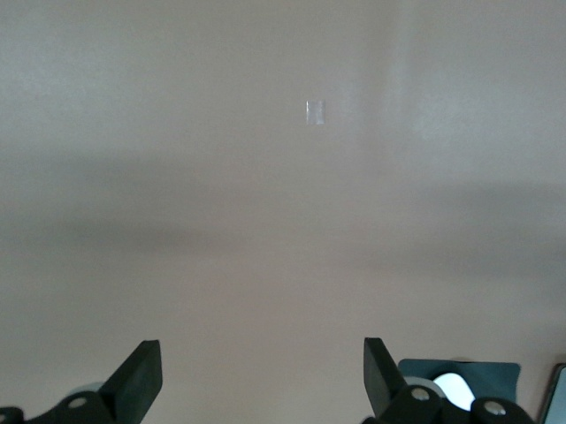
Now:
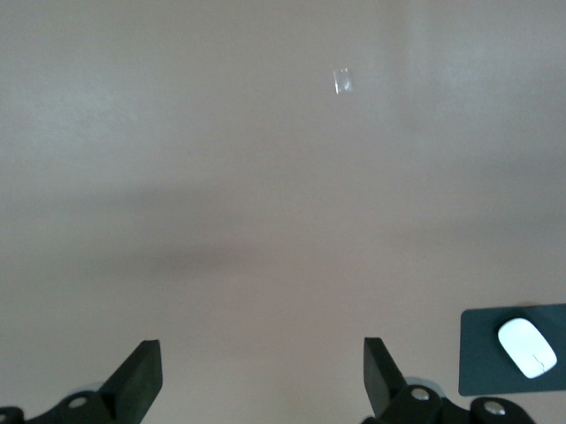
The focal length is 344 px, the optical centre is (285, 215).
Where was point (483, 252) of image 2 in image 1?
[428, 304]
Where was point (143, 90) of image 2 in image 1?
[96, 83]
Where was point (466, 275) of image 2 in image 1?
[409, 324]
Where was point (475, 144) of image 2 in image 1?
[436, 198]
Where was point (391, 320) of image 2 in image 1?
[329, 361]
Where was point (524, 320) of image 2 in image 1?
[457, 375]
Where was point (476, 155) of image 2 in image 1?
[435, 209]
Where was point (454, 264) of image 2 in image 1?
[399, 313]
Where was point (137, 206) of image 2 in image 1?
[71, 208]
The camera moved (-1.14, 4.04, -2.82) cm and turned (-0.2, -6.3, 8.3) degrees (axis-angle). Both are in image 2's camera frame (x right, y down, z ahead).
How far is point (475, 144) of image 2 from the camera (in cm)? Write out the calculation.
Match in image 1: (436, 198)
Lens distortion: small
With the camera's turn undone = (436, 198) rotated by (0.2, 6.3, -8.3) degrees = (479, 170)
Shift in y = 170 - 144 = 26 px
Pixels from centre = 170 - 215 = -45 px
Depth = (focal length * move down - pixels from centre * move ahead) / shift = (344 * 4.04 - (-45) * (-2.82)) / 26 = (1389.76 - 126.9) / 26 = 1262.86 / 26 = 48.6 cm
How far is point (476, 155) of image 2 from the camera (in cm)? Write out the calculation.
Match in image 1: (435, 209)
Lens distortion: small
With the camera's turn undone = (435, 209) rotated by (0.2, 6.3, -8.3) degrees = (480, 182)
Shift in y = 182 - 155 = 27 px
Pixels from centre = 182 - 215 = -33 px
Depth = (focal length * move down - pixels from centre * move ahead) / shift = (344 * 4.04 - (-33) * (-2.82)) / 27 = (1389.76 - 93.06) / 27 = 1296.7 / 27 = 48.0 cm
